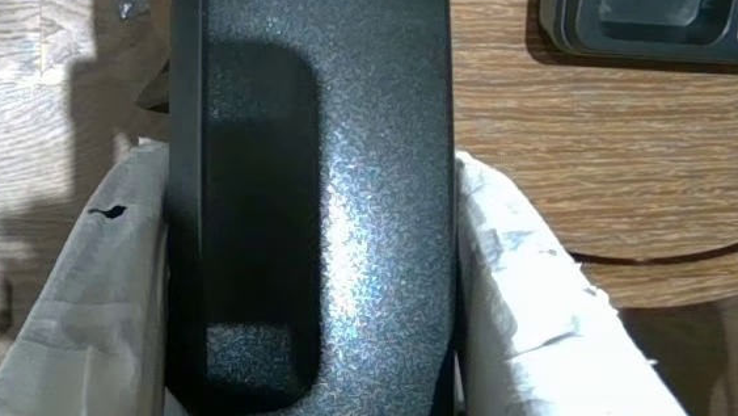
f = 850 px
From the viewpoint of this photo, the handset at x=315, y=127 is 98 millimetres away.
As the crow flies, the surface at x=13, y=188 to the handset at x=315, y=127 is 801 millimetres.
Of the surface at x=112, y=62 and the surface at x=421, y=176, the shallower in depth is the surface at x=421, y=176.
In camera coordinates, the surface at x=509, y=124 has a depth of 356 millimetres.
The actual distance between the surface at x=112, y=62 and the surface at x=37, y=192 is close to 154 millimetres.
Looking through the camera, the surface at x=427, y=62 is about 102 millimetres away.
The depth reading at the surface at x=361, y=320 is 97 millimetres.
